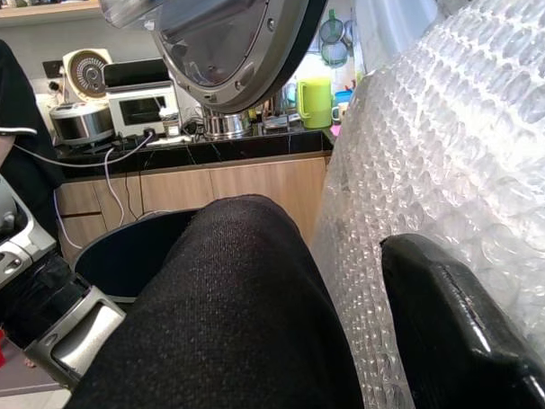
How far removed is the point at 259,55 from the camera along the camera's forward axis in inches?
14.16

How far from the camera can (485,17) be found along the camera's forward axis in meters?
0.119

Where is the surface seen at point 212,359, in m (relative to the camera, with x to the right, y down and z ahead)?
(-0.011, 0.027, 0.065)

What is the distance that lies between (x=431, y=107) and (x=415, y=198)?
0.036 metres

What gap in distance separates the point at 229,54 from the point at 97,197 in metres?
1.018

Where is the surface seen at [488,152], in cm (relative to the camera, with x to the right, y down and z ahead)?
(5.8, -1.4, 9.6)

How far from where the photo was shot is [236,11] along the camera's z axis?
0.362 m

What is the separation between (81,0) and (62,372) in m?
1.304

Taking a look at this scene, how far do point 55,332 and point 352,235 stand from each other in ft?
0.651

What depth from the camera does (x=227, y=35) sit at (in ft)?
1.286

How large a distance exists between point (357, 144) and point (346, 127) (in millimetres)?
45

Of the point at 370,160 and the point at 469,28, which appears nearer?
the point at 469,28

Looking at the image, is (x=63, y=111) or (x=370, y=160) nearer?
(x=370, y=160)

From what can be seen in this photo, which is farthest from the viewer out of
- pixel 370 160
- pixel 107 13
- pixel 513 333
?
pixel 107 13

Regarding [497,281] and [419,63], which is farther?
[419,63]

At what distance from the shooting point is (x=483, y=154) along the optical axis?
0.321 feet

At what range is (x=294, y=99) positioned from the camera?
1246 millimetres

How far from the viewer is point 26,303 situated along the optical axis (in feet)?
0.750

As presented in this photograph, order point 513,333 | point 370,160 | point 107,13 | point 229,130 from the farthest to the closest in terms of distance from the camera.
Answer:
1. point 229,130
2. point 107,13
3. point 370,160
4. point 513,333

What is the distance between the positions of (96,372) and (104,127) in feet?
4.500

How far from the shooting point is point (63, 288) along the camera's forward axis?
0.791 feet

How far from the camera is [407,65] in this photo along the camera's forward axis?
168 mm

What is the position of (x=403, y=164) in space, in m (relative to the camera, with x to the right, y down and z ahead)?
(0.052, -0.016, 0.143)
